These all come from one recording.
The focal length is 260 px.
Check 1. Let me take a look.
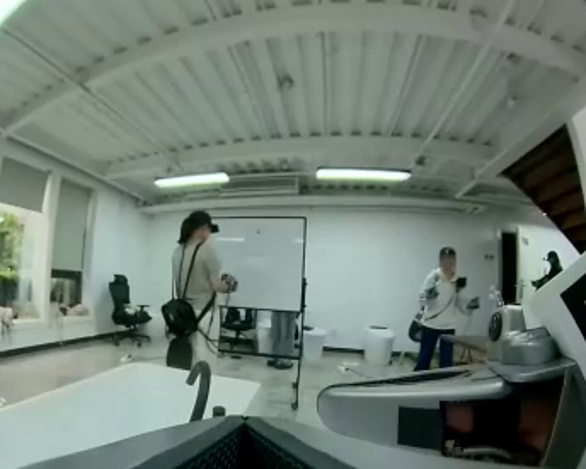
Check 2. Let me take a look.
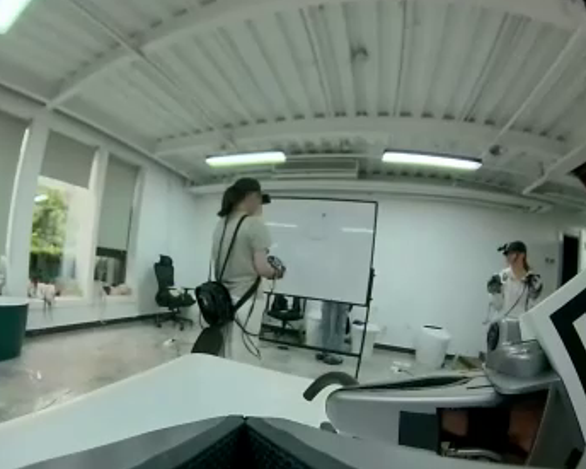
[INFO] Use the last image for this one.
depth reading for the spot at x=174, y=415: 74 cm
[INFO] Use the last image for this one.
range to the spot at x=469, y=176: 386 cm
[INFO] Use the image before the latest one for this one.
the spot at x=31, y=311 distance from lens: 223 cm
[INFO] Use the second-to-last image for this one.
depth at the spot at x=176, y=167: 341 cm
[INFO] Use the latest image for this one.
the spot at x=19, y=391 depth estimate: 94 cm
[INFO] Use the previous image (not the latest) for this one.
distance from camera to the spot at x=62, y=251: 284 cm
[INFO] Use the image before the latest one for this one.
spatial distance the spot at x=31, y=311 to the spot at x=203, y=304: 290 cm
